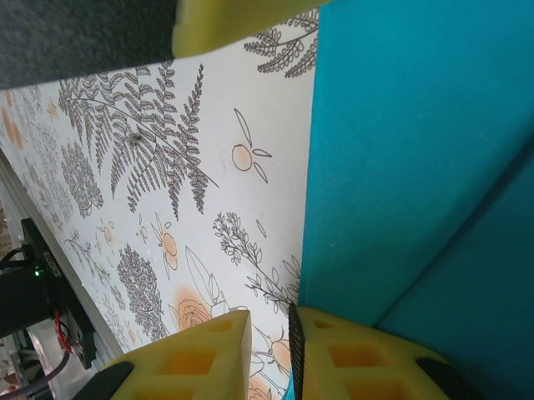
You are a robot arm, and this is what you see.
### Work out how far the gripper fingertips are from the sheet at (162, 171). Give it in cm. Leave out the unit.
7.5

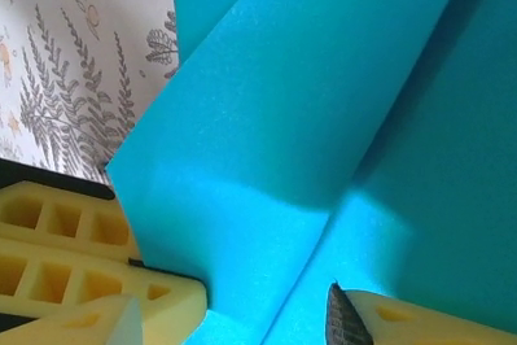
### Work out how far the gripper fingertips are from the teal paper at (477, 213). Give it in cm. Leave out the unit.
4.5

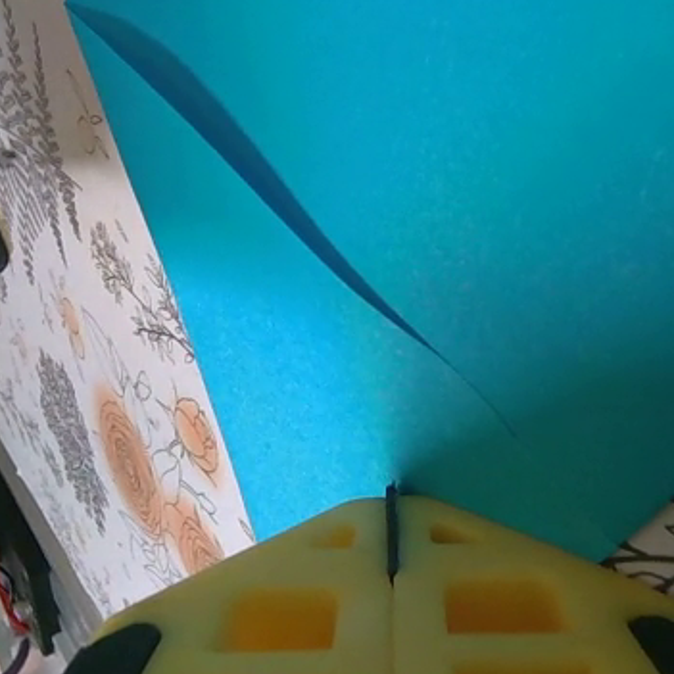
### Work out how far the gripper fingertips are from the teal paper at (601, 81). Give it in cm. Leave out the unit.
6.2

